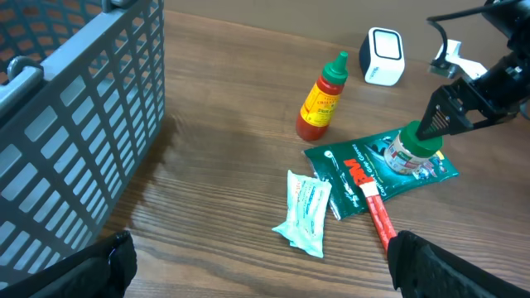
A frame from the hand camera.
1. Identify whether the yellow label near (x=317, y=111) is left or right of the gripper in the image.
right
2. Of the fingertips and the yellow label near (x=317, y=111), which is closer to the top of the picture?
The yellow label near (x=317, y=111) is closer to the top edge than the fingertips.
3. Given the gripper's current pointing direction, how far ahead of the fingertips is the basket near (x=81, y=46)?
12.9 centimetres or so.
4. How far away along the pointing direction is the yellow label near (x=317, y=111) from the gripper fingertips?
Around 38.0 centimetres to go.
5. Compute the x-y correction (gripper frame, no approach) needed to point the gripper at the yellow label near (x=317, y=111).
The gripper should go 8.9 centimetres right and 7.4 centimetres down.
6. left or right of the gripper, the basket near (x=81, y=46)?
left
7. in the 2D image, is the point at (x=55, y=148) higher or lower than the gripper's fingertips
In the 2D image, the point at (x=55, y=148) appears higher than the gripper's fingertips.
